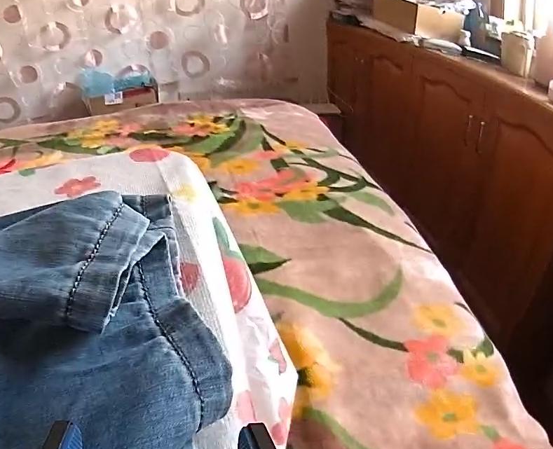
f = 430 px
The surface at 496,103 is how far from the camera? A rough figure will do. Write numbers in words. -> one thousand thirty-four millimetres
Point to the bed. If something is missing from the image, reply "N/A". -> 407,337
